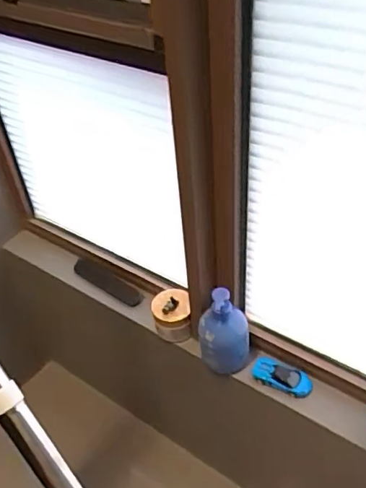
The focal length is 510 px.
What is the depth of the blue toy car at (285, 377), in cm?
95.8
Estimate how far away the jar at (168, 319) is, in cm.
105.2
